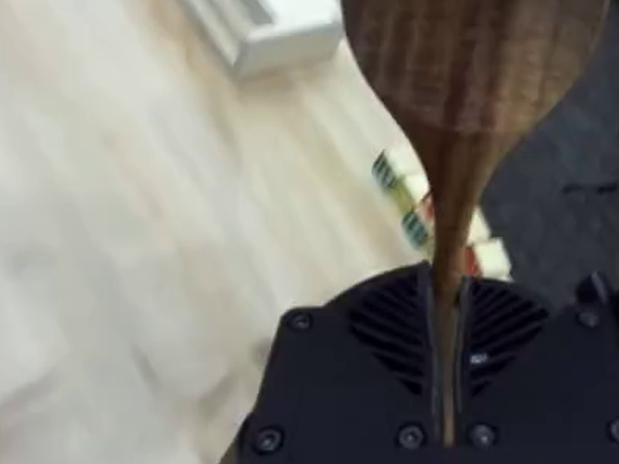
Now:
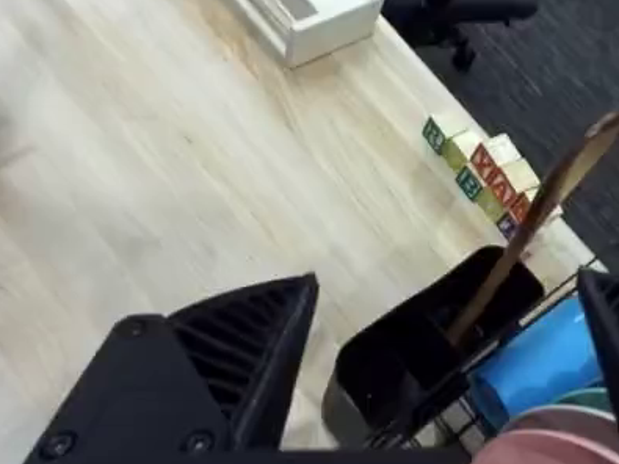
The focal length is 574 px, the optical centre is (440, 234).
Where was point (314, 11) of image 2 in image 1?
[273, 21]
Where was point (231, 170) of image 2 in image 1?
[154, 180]
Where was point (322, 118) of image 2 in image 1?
[265, 137]
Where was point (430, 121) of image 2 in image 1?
[382, 156]
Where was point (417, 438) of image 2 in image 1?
out of view
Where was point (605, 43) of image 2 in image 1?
[559, 100]
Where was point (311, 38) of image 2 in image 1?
[265, 50]
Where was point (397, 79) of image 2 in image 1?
[352, 107]
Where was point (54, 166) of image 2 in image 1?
out of view
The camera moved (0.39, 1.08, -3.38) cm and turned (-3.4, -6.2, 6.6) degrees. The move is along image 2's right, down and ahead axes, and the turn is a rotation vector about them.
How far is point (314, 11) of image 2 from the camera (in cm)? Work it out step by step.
In image 1: (273, 21)
Lens distortion: small
With the camera's turn undone = (273, 21) rotated by (3.4, 6.2, -6.6) degrees = (311, 5)
Parallax in y = 5 - 11 = -6 px, too small to triangulate
Estimated depth ~ 53.8 cm
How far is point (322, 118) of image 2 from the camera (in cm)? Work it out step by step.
In image 1: (265, 137)
Lens distortion: small
With the camera's turn undone = (265, 137) rotated by (3.4, 6.2, -6.6) degrees = (318, 122)
Parallax in x = 318 - 322 = -4 px, too small to triangulate
Estimated depth ~ 55.1 cm
